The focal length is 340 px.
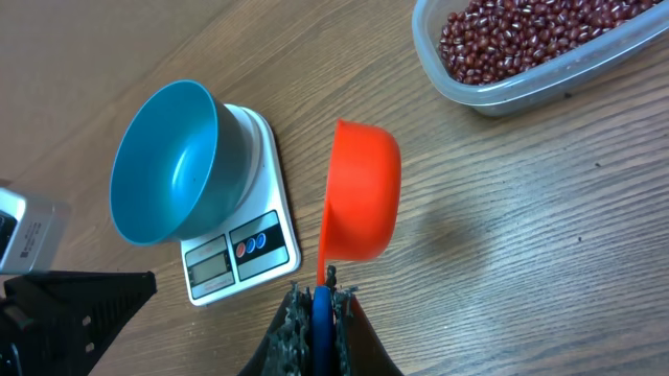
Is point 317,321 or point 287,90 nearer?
point 317,321

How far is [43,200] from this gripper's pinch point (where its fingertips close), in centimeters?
18.6

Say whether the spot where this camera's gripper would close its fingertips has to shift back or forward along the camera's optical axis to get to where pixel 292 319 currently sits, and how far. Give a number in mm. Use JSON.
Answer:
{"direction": "back", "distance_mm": 22}

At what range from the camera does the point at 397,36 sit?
349 mm

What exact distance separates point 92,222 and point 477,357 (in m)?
0.61

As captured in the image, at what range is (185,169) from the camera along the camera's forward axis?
1.320 feet

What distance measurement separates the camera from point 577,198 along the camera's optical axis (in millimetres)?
236

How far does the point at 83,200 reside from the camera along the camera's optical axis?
609 millimetres

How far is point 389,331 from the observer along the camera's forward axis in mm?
278

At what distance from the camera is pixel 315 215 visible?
344 mm

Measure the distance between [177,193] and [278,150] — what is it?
0.13m

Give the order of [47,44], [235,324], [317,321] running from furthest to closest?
[47,44]
[235,324]
[317,321]

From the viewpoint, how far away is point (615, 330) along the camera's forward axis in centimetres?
20.9

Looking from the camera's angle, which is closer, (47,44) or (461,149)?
(461,149)

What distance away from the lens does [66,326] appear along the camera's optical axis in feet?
0.62

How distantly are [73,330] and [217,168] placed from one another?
15.1 cm

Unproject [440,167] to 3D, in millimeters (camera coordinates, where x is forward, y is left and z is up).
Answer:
(291, -93, 16)

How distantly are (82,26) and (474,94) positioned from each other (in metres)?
0.59

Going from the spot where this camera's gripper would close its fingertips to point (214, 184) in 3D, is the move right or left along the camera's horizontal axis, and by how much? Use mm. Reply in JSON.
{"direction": "left", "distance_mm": 103}

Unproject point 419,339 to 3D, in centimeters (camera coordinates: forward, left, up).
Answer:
(26.4, -6.9, -12.0)

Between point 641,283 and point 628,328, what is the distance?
0.03 meters

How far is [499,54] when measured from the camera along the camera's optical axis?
0.24m

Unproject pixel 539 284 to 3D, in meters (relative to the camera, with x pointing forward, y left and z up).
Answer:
(0.234, -0.145, -0.068)

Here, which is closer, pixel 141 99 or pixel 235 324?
pixel 235 324

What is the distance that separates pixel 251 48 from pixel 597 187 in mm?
424

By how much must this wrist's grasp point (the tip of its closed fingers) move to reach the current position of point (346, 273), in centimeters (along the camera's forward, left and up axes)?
(21.5, -1.4, -4.4)

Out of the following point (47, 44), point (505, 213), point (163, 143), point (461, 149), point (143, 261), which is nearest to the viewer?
point (505, 213)
